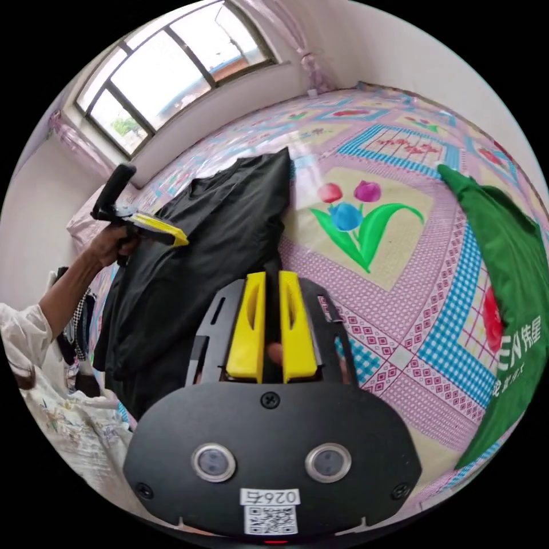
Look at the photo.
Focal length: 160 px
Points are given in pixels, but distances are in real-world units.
1. distance pixel 140,204 and pixel 222,176
A rough figure will do. Spell it out.
One thousand six hundred forty-seven millimetres
2. Would you say pixel 155,371 sits under 700 millimetres away from the camera? (Y/N)
Y
3. Could you check which is nearer to the camera, pixel 197,289 or pixel 402,267?
Pixel 402,267
4. Quick one: depth of pixel 343,193? A rough figure will do. Spell it out.
Two hundred ninety-eight millimetres
5. Would you say pixel 222,176 sits under 800 millimetres away from the camera? (Y/N)
Y
6. What's the camera depth reading for pixel 367,361? A rough figure will do. Spell it out.
One hundred seventy-five millimetres
